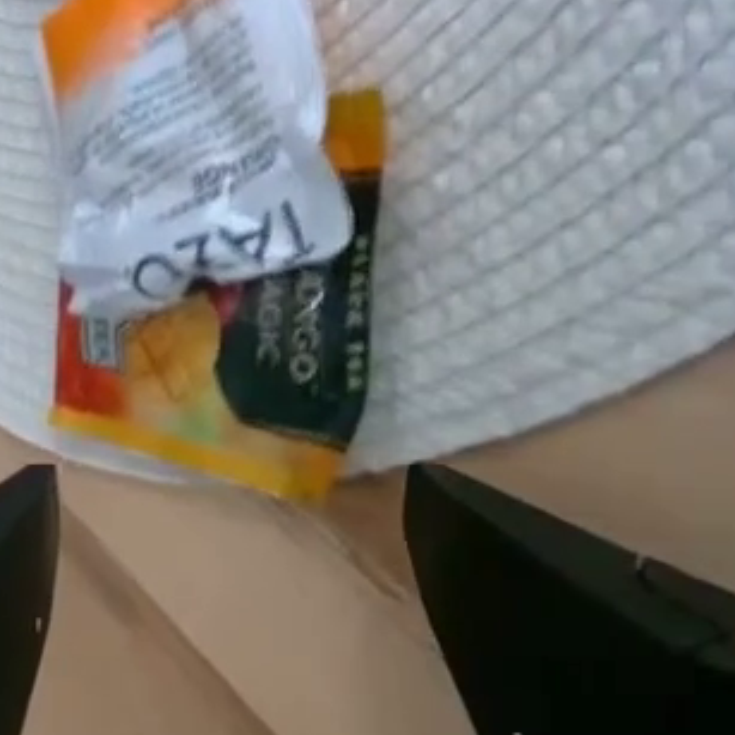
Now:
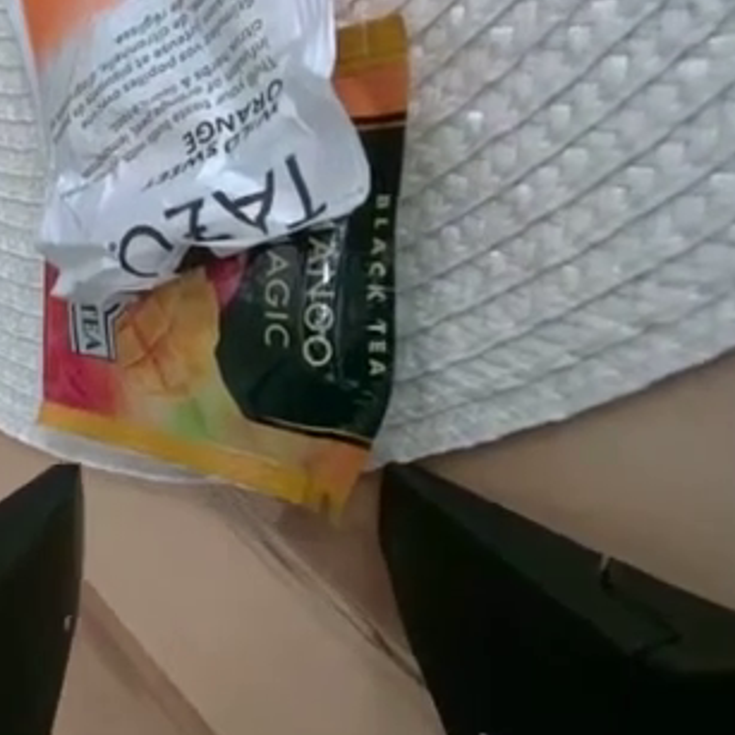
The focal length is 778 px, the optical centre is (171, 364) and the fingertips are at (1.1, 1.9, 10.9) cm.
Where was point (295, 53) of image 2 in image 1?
[291, 115]
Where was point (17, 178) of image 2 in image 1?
[34, 204]
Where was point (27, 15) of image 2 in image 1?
[49, 59]
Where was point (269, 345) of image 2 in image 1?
[261, 361]
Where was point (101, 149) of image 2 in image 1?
[117, 184]
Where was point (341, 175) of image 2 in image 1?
[328, 220]
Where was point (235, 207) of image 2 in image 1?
[237, 242]
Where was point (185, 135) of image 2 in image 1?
[194, 177]
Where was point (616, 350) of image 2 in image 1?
[551, 380]
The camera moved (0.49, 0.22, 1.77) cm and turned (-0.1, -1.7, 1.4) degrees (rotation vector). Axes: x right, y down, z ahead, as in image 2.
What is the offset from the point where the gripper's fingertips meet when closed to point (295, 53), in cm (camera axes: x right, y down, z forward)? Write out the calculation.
Match in image 1: (291, 115)
Lens distortion: small
With the camera's turn undone = (291, 115) rotated by (0.1, 1.7, -1.4) degrees = (309, 109)
Parallax in y = 109 − 53 = 56 px
Pixels from centre = 109 − 364 = -255 px
Depth = (focal length × move down − pixels from centre × move ahead) ÷ parallax = (778 × 0.22 − (-255) × 1.77) ÷ 56 = (171.16 − (-451.35)) ÷ 56 = 622.51 ÷ 56 = 11.1 cm
Right of the camera = (x − centre x) × depth ÷ focal length = (295 − 171) × 11.1 ÷ 778 = 1.8 cm
Down from the camera = (y − centre y) × depth ÷ focal length = (53 − 364) × 11.1 ÷ 778 = -4.4 cm
From the fingertips = (right, down, depth) − fingertips = (1.8, -4.4, 11.1) − (1.1, 1.9, 10.9) = (0.7, -6.3, 0.2) cm
Between the fingers? no
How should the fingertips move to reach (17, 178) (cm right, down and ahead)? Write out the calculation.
Match in image 1: (34, 204)
Lens distortion: small
With the camera's turn undone = (34, 204) rotated by (0.1, 1.7, -1.4) degrees = (54, 206)
Parallax in x = 54 − 17 = 37 px
Pixels from centre = 54 − 171 = -117 px
Depth = (focal length × move right − pixels from centre × move ahead) ÷ parallax = (778 × 0.49 − (-117) × 1.77) ÷ 37 = (381.22 − (-207.09)) ÷ 37 = 588.31 ÷ 37 = 15.9 cm
Right of the camera = (x − centre x) × depth ÷ focal length = (17 − 171) × 15.9 ÷ 778 = -3.1 cm
Down from the camera = (y − centre y) × depth ÷ focal length = (178 − 364) × 15.9 ÷ 778 = -3.8 cm
From the fingertips = (right, down, depth) − fingertips = (-3.1, -3.8, 15.9) − (1.1, 1.9, 10.9) = (-4.2, -5.7, 5.0) cm
Between the fingers? no
